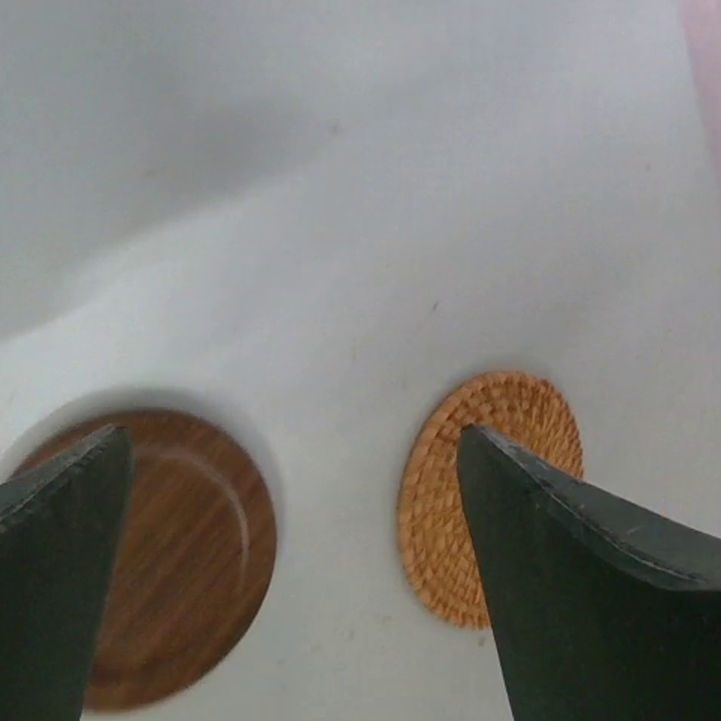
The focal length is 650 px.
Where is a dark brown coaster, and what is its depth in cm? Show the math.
Location: (199, 533)
Edges: (125, 412), (199, 677)
Size in pixels = sqrt((199 - 125)**2 + (677 - 412)**2) = 275 px
Actual size ~ 8.7 cm
Depth = focal length * actual size / size in pixels = 650 * 8.7 / 275 = 20.6 cm
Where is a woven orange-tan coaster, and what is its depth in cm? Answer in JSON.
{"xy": [508, 401], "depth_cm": 26.6}
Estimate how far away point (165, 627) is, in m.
0.194
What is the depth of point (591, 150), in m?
0.287
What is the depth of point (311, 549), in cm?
22.5
